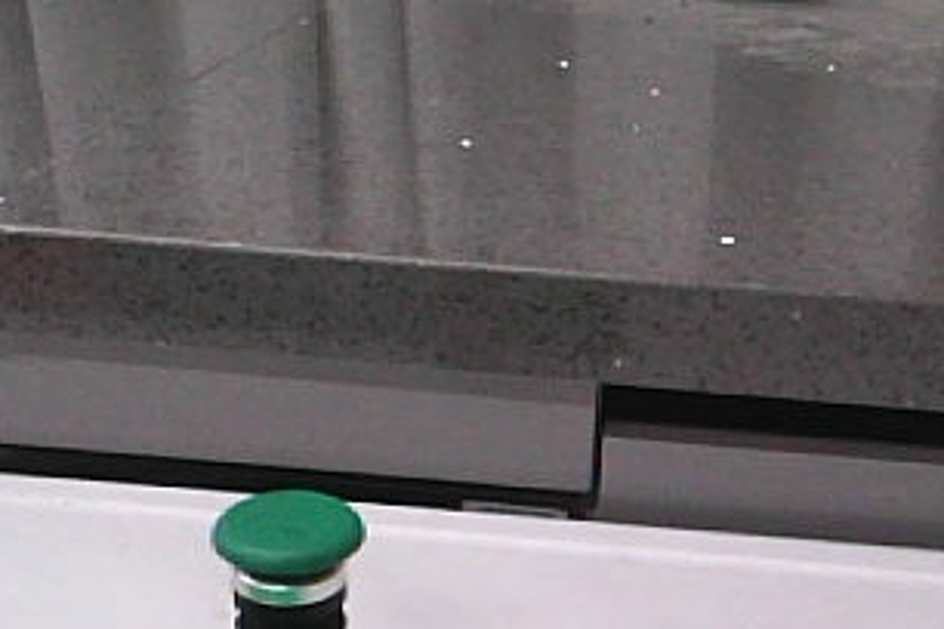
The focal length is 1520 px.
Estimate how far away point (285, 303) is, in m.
0.522
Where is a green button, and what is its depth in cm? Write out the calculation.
Location: (285, 534)
Opposite edges: (214, 534), (362, 534)
Span in pixels = 362 - 214 = 148 px
True span ≈ 3.7 cm
Distance from the camera = focal length · true span / span in pixels = 1520 · 3.7 / 148 = 38.0 cm
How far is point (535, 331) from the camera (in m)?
0.517
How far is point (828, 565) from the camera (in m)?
0.534
